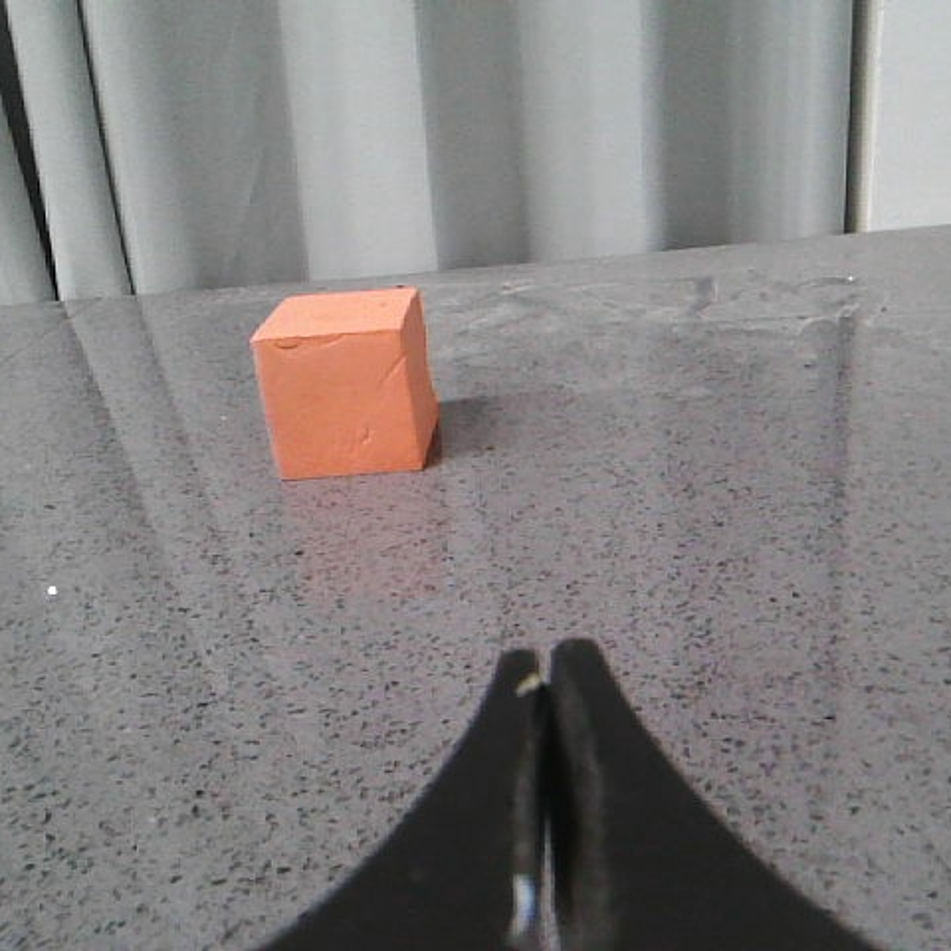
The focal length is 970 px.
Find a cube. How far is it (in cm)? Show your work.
Pixel: (341, 357)
Opposite edges: (336, 294), (352, 472)
Span in the image = sqrt((352 - 336)**2 + (472 - 294)**2) = 179 px
Actual span ~ 7.4 cm
Distance = focal length * actual span / span in the image = 970 * 7.4 / 179 = 40.1 cm
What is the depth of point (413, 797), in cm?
22.9
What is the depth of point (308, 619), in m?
0.31
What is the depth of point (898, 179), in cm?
66.2
